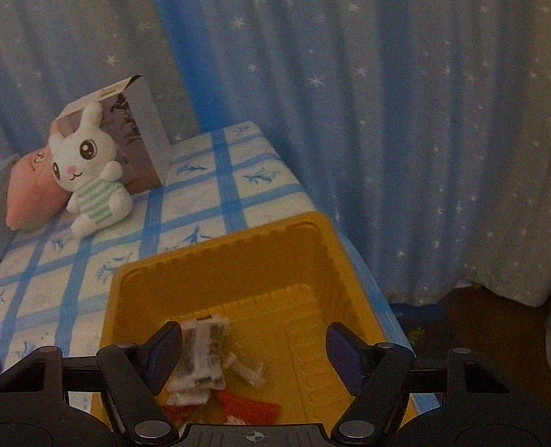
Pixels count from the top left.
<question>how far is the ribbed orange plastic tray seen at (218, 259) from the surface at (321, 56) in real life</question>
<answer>511 mm</answer>
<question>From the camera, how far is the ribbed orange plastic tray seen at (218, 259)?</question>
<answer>329 mm</answer>
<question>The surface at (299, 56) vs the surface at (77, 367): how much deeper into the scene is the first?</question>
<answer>573 mm</answer>
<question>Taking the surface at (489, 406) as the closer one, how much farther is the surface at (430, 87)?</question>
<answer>632 mm</answer>
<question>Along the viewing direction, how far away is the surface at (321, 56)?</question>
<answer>644 mm</answer>
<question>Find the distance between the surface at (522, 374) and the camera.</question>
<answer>854 mm</answer>
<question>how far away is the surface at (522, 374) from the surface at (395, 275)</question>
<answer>581 mm</answer>
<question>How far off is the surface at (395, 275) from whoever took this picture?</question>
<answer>1039 mm</answer>
